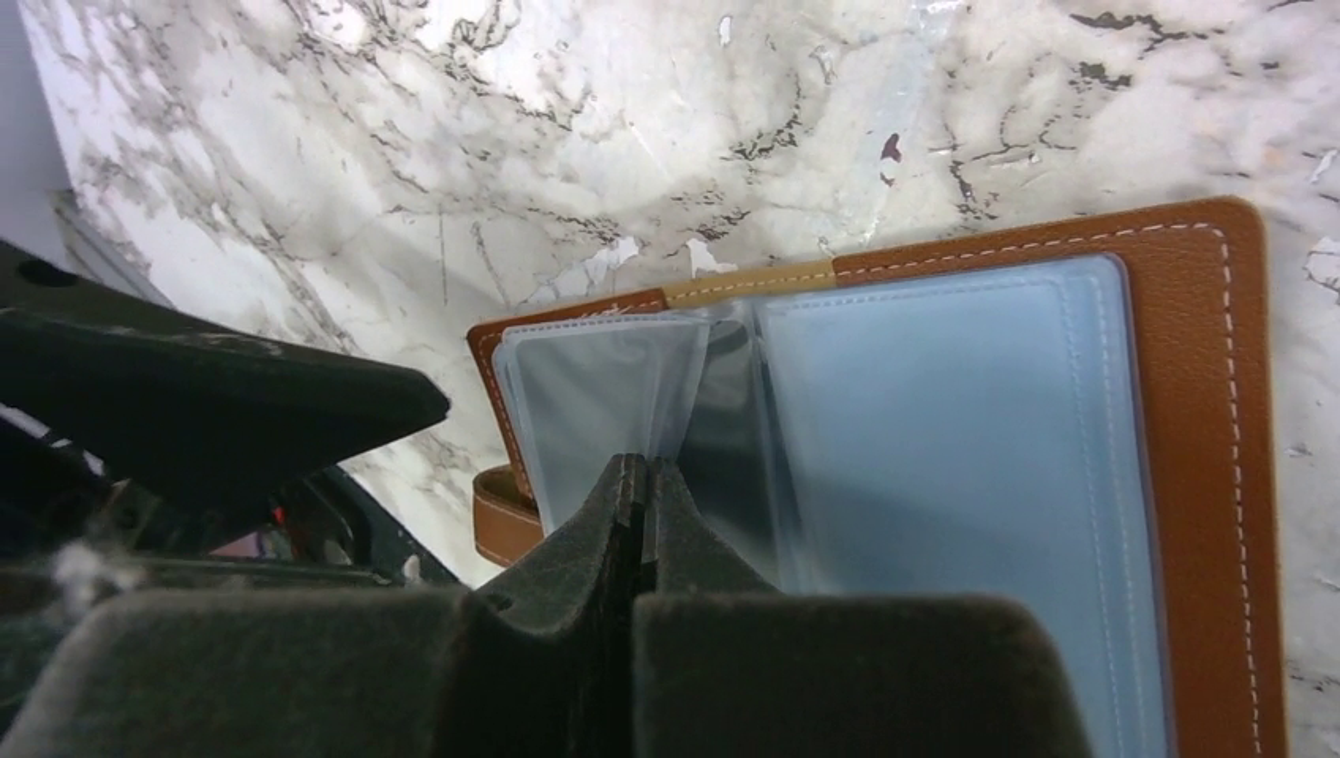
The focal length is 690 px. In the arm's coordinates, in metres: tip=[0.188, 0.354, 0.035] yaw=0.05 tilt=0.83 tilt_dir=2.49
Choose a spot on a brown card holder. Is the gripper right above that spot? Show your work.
Brown card holder: at (1189, 245)
Going straight down, the gripper lands at: (707, 437)
Error right in the image: about 0.083 m
Error up in the image: about 0.055 m
Image right, in the arm's axes = (cos(yaw), sin(yaw)) = (cos(0.05), sin(0.05)) = (0.999, 0.050)
Image up, in the arm's axes = (-sin(yaw), cos(yaw)) = (-0.050, 0.999)
Move = error right * image right + error up * image up = 0.083 * (0.999, 0.050) + 0.055 * (-0.050, 0.999) = (0.080, 0.059) m
Goal = tip + move = (0.188, 0.354) + (0.080, 0.059) = (0.268, 0.413) m
Length of the move = sqrt(0.080^2 + 0.059^2) = 0.099 m
Lined up (within 0.02 m)? 0.099 >= 0.02, so no
